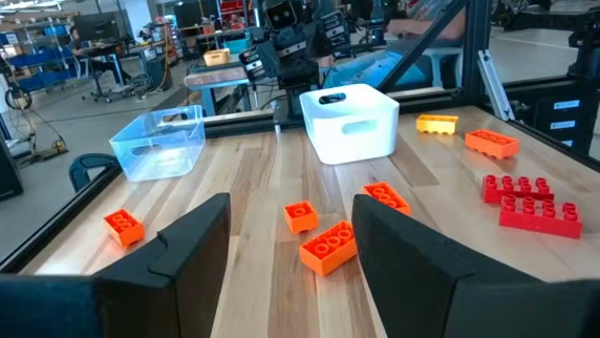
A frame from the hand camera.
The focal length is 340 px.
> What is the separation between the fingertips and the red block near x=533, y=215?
35.7 centimetres
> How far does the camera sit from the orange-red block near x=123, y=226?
44.3 centimetres
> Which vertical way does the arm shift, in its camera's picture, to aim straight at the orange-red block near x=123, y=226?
Down
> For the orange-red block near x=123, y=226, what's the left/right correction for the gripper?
19.9 centimetres left
